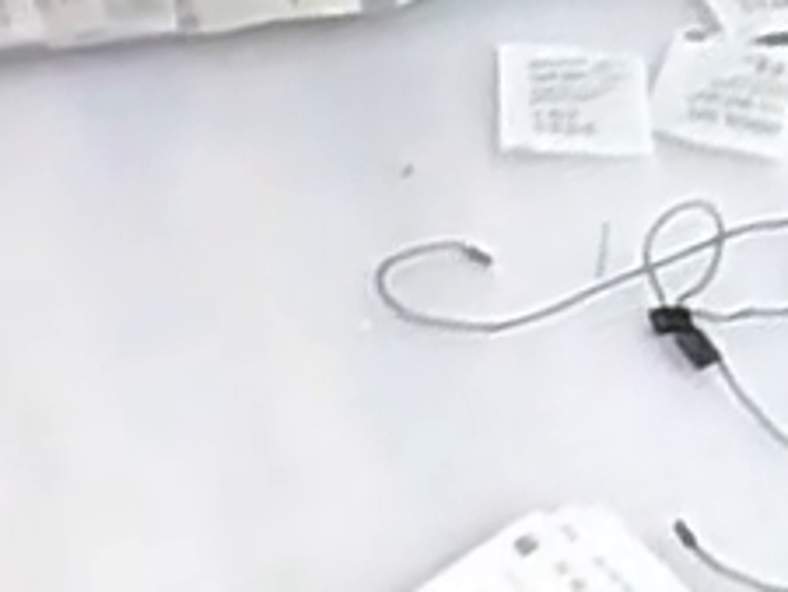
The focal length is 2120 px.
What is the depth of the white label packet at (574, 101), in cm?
58.0
